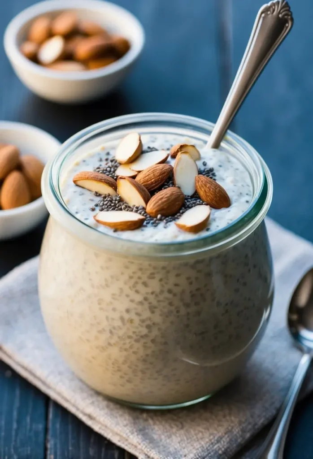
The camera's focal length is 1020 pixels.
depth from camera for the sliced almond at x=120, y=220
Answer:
Roughly 361 mm.
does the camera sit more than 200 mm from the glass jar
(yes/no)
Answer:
Yes
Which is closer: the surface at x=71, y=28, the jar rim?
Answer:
It looks like the jar rim is nearer.
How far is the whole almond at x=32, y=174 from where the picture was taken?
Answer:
Somewhere near 503 mm.
